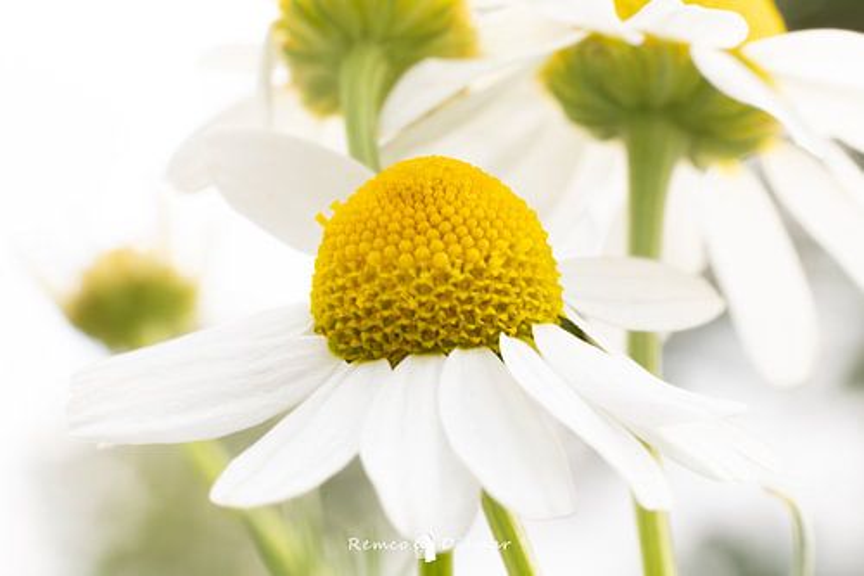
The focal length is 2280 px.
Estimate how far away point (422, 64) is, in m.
0.10
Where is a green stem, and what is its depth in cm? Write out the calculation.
Location: (650, 243)
Endpoints: (650, 118), (654, 575)
Size in the image = sqrt((654 - 650)**2 + (575 - 118)**2) = 457 px
Actual size ~ 2.0 cm
Depth = focal length * actual size / size in the image = 2280 * 2.0 / 457 = 10.0 cm
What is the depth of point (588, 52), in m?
0.10
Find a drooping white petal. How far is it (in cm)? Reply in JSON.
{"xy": [203, 383], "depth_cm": 8.0}
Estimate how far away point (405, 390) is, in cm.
7.7
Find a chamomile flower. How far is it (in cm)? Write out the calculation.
Location: (422, 353)
Endpoints: (80, 374), (738, 410)
Size in the image = sqrt((738 - 80)**2 + (410 - 374)**2) = 659 px
Actual size ~ 2.3 cm
Depth = focal length * actual size / size in the image = 2280 * 2.3 / 659 = 8.0 cm
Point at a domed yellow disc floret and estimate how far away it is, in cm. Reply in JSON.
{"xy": [431, 265], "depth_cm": 8.1}
